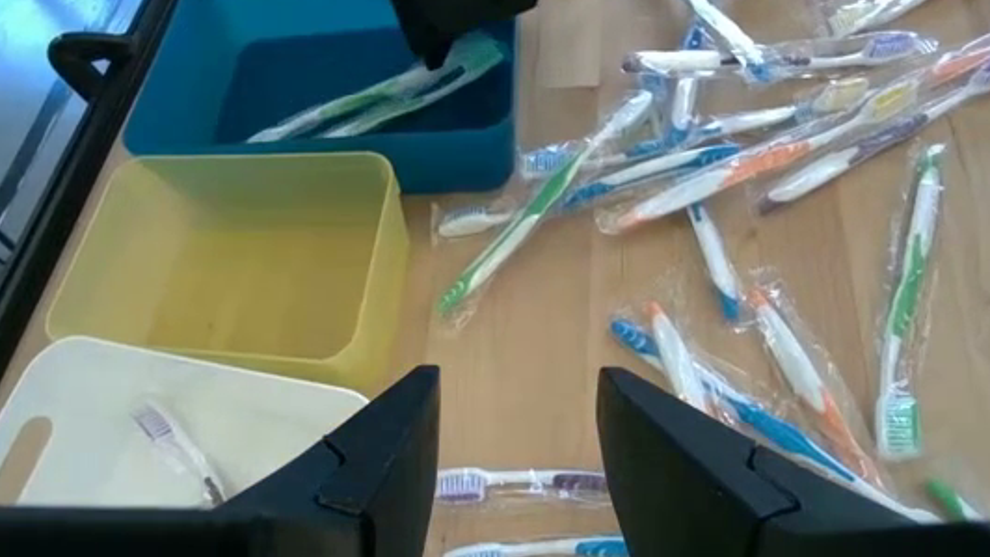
A stop to keep the toothbrush @ (x=166, y=440) from being dragged toward the gripper should go on which side of the toothbrush @ (x=166, y=440), left or right, in the camera's view?
Answer:
right
Would an arrow drawn from the gripper pointing away from the toothbrush @ (x=166, y=440) aim to the right or left?
Answer:
right
